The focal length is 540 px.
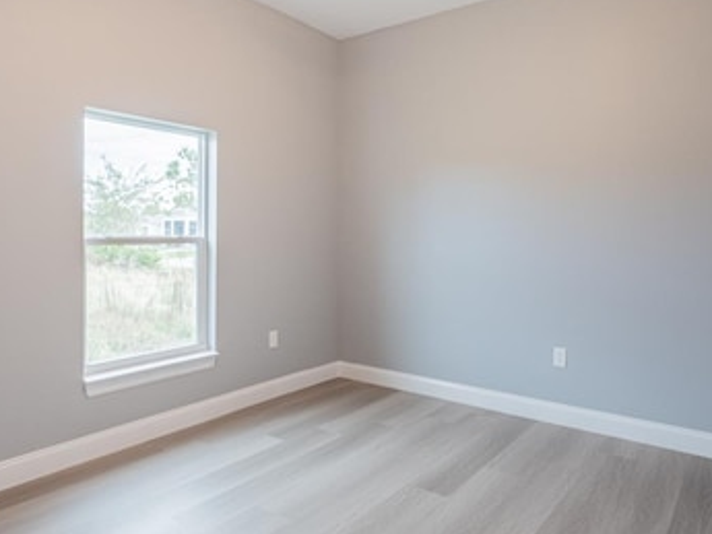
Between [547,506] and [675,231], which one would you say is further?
[675,231]

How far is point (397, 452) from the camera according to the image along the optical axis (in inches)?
118

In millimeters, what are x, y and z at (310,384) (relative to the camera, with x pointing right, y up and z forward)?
(-335, -870, 4223)

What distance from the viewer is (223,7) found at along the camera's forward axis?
3383 mm

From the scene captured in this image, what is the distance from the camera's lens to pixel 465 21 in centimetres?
360

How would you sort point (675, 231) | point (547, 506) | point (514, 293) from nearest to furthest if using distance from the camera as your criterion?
1. point (547, 506)
2. point (675, 231)
3. point (514, 293)

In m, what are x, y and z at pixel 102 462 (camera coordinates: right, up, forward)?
(-1.28, -0.98, 2.89)

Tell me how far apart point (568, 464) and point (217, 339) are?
7.12 ft

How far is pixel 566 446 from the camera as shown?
3.06 metres

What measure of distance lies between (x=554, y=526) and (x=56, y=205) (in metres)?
2.69

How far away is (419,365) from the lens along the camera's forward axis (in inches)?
158

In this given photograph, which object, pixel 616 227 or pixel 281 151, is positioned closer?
pixel 616 227

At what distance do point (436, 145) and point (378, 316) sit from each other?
4.54 ft

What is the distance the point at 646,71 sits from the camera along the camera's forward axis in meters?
2.92

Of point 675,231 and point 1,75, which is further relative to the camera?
point 675,231

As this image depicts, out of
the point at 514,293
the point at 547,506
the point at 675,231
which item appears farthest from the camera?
the point at 514,293

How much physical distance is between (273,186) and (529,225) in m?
1.79

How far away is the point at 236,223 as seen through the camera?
363 cm

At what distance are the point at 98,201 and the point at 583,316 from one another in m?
2.85

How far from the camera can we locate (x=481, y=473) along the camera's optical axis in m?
2.76

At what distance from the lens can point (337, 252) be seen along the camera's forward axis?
4.44 meters

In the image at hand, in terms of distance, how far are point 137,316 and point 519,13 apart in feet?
9.92

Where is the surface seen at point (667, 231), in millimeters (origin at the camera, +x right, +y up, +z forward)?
(1723, 205, 2927)
